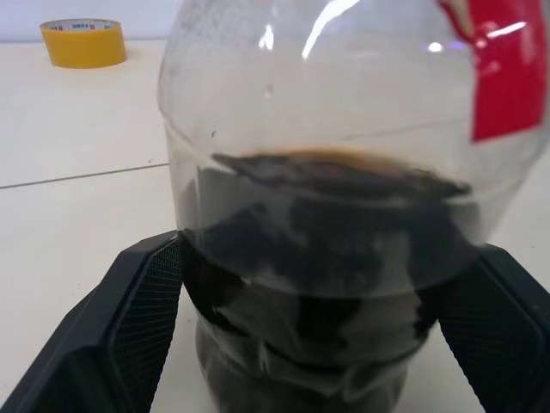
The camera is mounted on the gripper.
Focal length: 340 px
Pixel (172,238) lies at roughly 86 millimeters from the camera.
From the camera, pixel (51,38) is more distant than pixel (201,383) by 268 millimeters.
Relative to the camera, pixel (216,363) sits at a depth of 90 millimeters.
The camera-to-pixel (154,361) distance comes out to 70 millimeters.
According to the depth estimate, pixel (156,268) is 74 millimeters from the camera.
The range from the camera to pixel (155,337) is 70 millimeters.
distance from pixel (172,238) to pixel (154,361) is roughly 29 millimeters
